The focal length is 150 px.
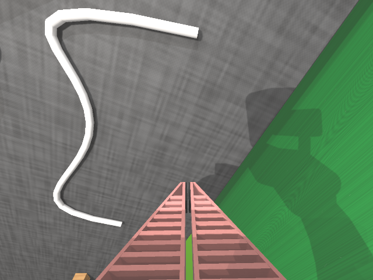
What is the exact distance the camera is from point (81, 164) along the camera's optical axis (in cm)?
16.1

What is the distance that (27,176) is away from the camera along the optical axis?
169mm

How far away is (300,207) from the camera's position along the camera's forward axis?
0.35 m

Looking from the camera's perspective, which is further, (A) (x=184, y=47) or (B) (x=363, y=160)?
(B) (x=363, y=160)

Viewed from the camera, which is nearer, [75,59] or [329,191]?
[75,59]

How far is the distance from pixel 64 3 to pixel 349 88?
0.49 metres

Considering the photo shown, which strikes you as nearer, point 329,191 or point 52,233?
point 52,233

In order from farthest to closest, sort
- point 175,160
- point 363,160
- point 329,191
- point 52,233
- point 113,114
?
1. point 329,191
2. point 363,160
3. point 52,233
4. point 175,160
5. point 113,114

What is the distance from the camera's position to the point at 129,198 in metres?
0.19

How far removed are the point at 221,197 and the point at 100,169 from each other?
0.62 metres

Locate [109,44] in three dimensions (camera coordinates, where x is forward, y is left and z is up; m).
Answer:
(0.110, 0.055, 0.068)

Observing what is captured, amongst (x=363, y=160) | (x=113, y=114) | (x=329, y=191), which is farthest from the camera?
(x=329, y=191)

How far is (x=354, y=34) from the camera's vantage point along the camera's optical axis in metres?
0.36

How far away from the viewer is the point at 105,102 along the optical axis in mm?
129

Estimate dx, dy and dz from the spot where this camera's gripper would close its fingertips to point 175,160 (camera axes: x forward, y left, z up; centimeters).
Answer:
(5.6, 1.2, 1.1)

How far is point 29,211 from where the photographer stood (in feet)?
0.65

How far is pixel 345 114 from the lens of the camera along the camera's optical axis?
324 millimetres

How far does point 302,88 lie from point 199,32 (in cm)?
49.4

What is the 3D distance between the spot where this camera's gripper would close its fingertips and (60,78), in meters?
0.13

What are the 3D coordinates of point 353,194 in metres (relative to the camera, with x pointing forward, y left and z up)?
(0.269, -0.292, -0.095)

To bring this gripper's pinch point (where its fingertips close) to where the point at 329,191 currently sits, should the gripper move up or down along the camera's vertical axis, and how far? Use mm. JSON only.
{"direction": "down", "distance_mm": 69}

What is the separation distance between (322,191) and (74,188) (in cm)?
43.4

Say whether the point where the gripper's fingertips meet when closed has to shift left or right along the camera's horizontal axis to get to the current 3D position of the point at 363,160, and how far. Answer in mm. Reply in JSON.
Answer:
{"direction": "right", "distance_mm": 312}

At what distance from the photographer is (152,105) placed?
131mm

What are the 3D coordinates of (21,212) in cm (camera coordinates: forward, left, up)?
(19.9, 21.3, -9.4)

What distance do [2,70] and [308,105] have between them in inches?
22.09

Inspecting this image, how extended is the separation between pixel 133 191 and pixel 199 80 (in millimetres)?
141
